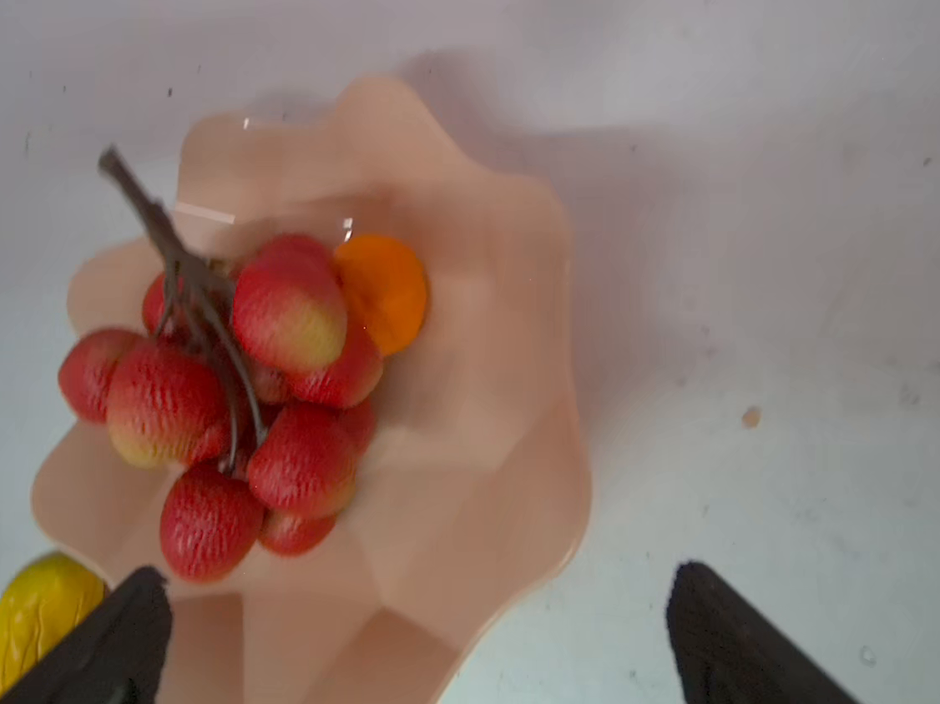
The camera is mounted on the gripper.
Alignment to the peach-pink fruit bowl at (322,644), two components please: lateral and vertical.
A: left by 3.3 cm, then down by 12.9 cm
B: left by 3.3 cm, then up by 12.9 cm
C: right by 3.3 cm, then up by 12.9 cm
D: right by 3.3 cm, then down by 12.9 cm
A: left by 3.3 cm, then down by 12.9 cm
Looking at the image, how far left or right of the fingertips is the small orange fruit at (378,265)?
Left by 1.3 cm
Is the red strawberry-like fruit at (211,519) positioned to the left or right of the gripper in this frame?
A: left
B: right
A: left
